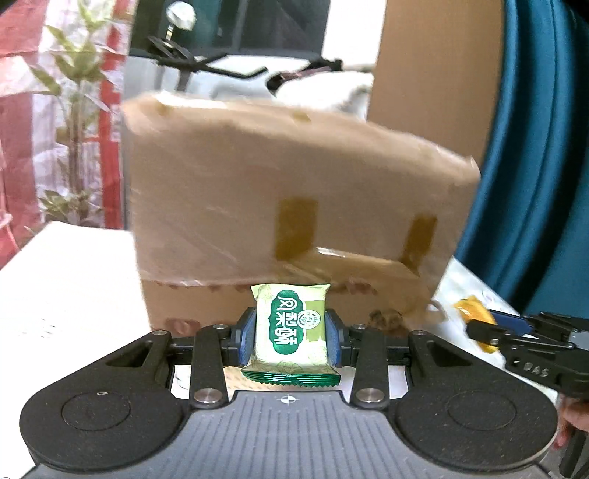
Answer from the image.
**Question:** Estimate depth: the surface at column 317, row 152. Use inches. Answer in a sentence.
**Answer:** It's 7.1 inches away.

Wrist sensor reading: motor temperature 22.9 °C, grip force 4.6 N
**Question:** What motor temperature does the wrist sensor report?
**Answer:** The motor temperature is 22.9 °C.

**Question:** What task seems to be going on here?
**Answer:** Moving small snack packets

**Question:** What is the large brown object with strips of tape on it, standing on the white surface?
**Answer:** A cardboard box

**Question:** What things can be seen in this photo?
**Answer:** A gripper holding a small packet, a large brown cardboard box, a white table, a blue curtain, a plant, and another gripper at the right holding something yellow.

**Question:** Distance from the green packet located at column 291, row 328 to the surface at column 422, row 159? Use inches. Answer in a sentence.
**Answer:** The distance is about 6.4 inches.

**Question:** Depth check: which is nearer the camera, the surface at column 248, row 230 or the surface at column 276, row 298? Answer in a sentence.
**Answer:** That's the surface at column 276, row 298.

